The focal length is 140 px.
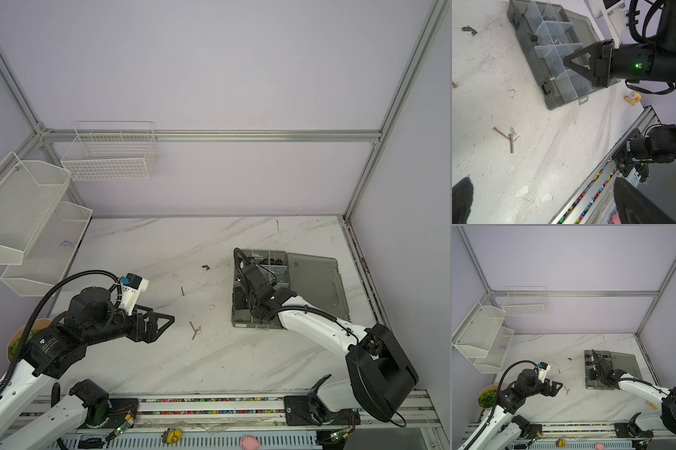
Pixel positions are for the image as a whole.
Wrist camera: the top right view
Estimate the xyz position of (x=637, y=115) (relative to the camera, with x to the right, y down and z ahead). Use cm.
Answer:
(29.6, 1.2, 63.8)

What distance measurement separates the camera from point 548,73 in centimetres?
40.7

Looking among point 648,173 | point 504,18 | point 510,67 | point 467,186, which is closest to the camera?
point 467,186

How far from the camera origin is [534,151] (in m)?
0.316

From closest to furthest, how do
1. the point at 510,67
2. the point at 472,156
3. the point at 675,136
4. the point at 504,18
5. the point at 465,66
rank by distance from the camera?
the point at 472,156 < the point at 465,66 < the point at 510,67 < the point at 504,18 < the point at 675,136

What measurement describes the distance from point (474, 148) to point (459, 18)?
28.2 centimetres

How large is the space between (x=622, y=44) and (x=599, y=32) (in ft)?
1.608

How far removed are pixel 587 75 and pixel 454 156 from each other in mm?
274

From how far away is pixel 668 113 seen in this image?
0.723 m

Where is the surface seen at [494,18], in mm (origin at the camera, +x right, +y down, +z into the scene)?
(-187, -232, 348)

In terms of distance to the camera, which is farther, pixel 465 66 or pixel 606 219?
pixel 606 219

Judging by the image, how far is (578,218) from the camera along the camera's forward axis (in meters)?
0.342

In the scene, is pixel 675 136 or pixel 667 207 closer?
pixel 675 136

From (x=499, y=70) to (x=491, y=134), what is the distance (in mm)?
143

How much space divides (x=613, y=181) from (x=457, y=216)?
17.23 inches

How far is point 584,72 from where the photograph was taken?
0.932 feet

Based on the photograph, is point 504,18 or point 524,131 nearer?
point 524,131

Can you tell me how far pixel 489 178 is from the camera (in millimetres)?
249

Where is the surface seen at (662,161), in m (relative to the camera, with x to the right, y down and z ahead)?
(0.262, 0.123, 0.432)

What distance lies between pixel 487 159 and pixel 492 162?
0.036 feet

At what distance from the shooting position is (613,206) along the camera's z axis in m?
0.413

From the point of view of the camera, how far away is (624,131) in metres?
0.549

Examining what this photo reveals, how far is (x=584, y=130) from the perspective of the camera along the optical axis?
43.0cm
